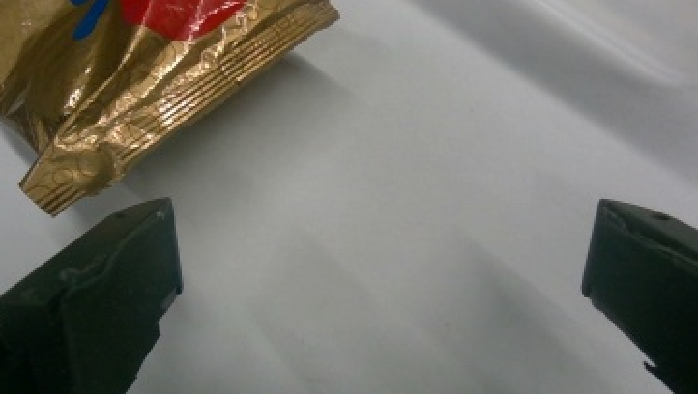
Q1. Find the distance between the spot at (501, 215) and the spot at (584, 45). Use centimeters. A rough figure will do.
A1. 8

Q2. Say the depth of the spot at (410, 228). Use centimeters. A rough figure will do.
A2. 13

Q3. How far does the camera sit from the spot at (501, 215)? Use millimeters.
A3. 133

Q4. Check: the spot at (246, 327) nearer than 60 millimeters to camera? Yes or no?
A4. no

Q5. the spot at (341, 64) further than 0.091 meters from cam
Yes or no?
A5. yes

